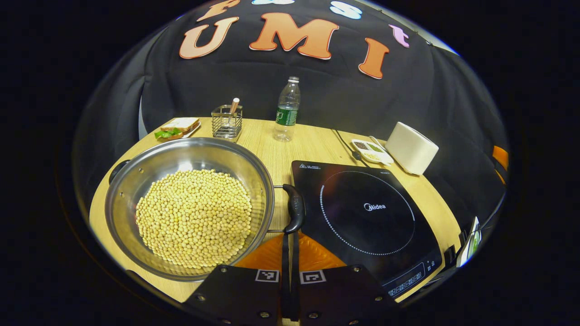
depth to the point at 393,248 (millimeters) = 133
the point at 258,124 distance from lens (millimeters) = 562
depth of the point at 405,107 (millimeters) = 613
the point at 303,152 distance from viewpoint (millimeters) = 425
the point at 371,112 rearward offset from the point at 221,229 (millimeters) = 490
